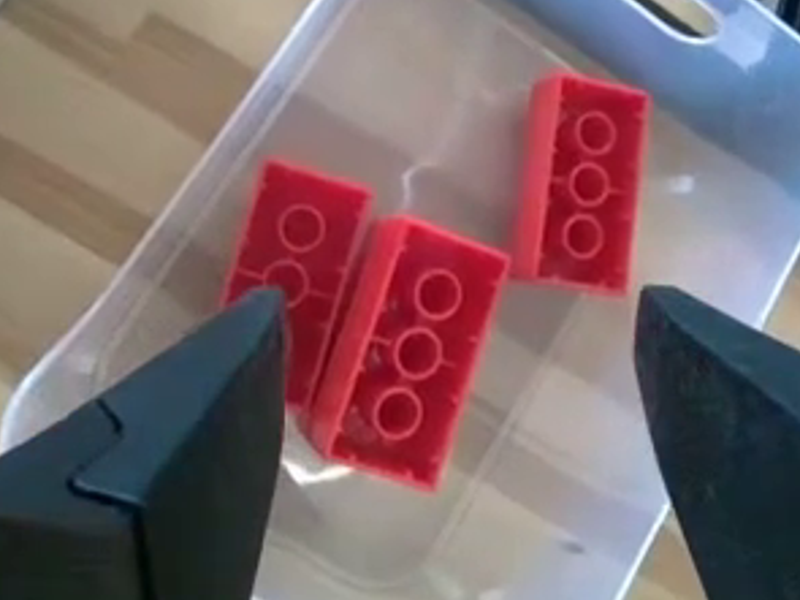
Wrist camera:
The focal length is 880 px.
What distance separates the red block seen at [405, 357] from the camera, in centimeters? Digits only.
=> 23.3
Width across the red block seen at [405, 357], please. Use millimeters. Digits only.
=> 37
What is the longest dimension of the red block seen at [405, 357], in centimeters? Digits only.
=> 6.3
